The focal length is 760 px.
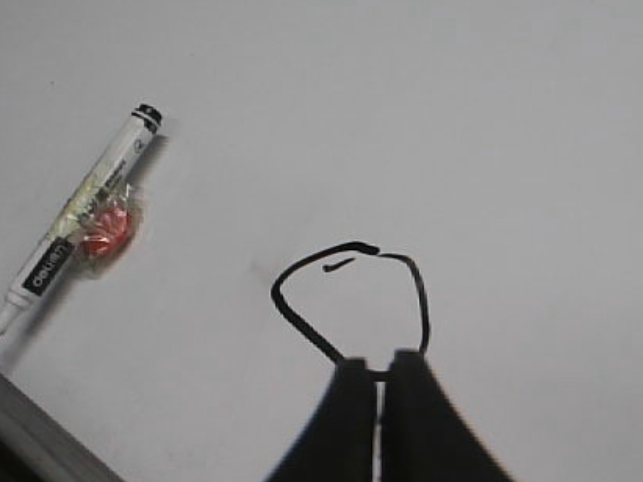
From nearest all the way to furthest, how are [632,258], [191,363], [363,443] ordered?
[363,443] < [632,258] < [191,363]

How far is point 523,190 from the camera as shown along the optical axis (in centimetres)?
31.1

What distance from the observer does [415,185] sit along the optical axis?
0.335 metres

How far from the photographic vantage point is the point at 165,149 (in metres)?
0.413

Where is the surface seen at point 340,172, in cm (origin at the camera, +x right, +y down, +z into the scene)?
(0.9, -3.2, 35.6)

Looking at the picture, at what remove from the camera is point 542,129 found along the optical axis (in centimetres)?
31.9

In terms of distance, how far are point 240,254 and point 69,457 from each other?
111 mm

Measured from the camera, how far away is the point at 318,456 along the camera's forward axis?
0.085 metres

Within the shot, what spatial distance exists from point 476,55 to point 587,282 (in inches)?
5.01

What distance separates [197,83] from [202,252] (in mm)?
108

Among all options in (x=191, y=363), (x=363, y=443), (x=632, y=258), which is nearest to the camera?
(x=363, y=443)

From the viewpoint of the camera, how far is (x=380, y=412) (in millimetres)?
109

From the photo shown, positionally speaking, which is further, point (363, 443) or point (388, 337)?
point (388, 337)

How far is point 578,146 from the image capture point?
308 mm

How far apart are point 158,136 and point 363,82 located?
11.9 cm

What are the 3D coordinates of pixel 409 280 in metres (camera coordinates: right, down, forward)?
(0.036, 0.017, 0.316)

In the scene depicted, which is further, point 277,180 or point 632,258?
point 277,180

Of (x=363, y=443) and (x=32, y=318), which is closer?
(x=363, y=443)

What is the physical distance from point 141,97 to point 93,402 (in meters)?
0.174

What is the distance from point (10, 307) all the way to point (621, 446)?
0.891ft

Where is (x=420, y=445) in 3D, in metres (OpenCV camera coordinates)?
(0.011, 0.023, 0.087)

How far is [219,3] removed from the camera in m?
0.450

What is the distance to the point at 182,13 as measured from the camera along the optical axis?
46.1 cm
